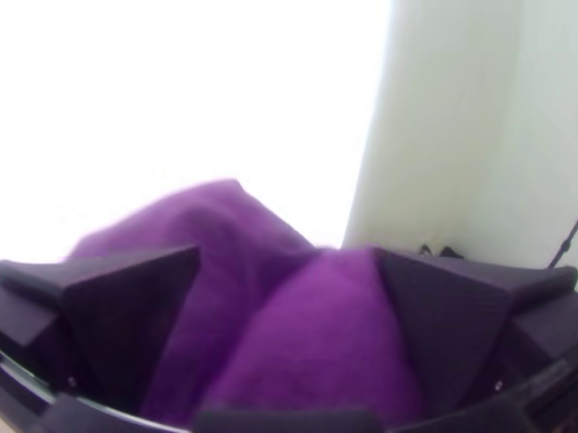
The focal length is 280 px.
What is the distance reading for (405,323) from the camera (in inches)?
3.36

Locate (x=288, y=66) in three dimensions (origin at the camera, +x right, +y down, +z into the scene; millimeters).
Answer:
(-1, -283, 466)

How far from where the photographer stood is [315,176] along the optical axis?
65.3 centimetres

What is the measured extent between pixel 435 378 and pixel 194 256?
9.4 centimetres

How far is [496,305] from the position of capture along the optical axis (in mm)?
44

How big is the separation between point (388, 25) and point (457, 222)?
1.13 meters

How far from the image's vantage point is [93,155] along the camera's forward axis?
392mm

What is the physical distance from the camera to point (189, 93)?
1.374 ft

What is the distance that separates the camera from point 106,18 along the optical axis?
0.896 feet

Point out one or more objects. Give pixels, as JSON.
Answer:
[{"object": "cloth", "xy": [289, 337]}]

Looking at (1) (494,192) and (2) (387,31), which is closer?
(2) (387,31)

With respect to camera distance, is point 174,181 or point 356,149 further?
point 356,149

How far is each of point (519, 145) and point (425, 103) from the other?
2.530 feet

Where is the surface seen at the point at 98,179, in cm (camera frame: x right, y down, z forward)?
(-35.3, -5.9, 42.0)

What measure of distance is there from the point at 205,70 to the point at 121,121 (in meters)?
0.17

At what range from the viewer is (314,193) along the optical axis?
26.99 inches

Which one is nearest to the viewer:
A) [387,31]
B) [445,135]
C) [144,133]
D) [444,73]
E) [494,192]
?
[144,133]

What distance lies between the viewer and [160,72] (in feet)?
1.23
